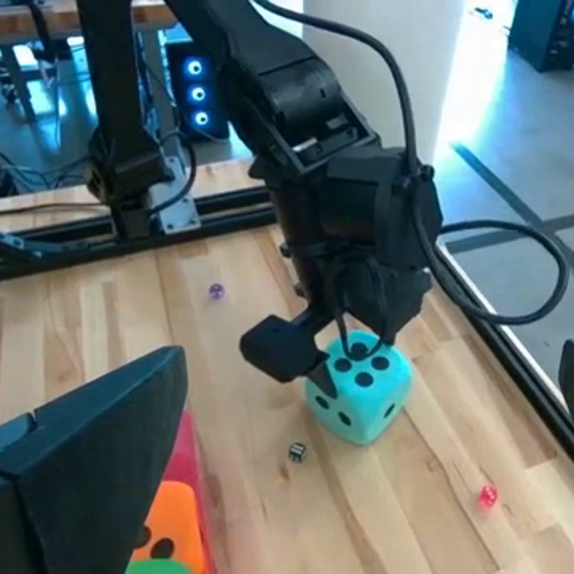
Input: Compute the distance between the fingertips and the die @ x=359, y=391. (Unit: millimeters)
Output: Around 375 millimeters to the die @ x=359, y=391.
